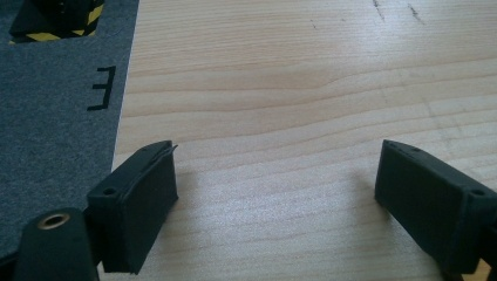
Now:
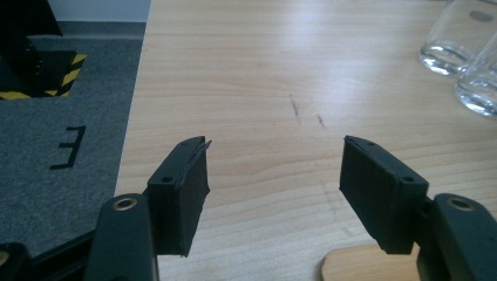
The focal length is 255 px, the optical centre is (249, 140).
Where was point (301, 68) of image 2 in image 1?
out of view
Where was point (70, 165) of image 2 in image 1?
[105, 106]
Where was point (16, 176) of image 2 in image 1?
[59, 117]
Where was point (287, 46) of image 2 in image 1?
out of view
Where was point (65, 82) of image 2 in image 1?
[90, 20]
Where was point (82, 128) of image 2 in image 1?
[112, 68]
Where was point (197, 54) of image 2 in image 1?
out of view
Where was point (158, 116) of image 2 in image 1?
[177, 13]
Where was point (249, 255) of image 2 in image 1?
[317, 203]
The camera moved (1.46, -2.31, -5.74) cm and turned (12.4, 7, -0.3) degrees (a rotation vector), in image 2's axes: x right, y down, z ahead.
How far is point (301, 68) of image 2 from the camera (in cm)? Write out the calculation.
Match in image 1: out of view, so can't triangulate
Estimated depth ≈ 28.9 cm
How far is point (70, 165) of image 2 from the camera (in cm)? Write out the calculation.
Match in image 1: (105, 106)
Lens distortion: small
Corrected for the turn = (105, 106) rotated by (-12.4, -7, 0.3) degrees = (62, 160)
Disparity in x = 62 - 70 = -8 px, too small to triangulate
Estimated depth ≈ 88.1 cm
